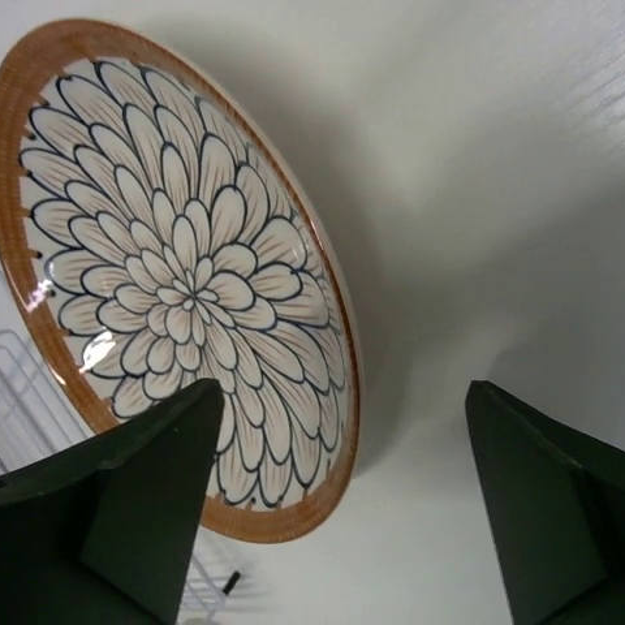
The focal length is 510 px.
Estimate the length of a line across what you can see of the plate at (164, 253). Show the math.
Real size: about 20.1 cm
Edge pixels: (22, 39), (326, 516)
Size in the image = sqrt((326 - 22)^2 + (516 - 39)^2) = 566 px
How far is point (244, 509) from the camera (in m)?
0.226
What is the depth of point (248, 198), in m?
0.184
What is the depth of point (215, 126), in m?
0.178
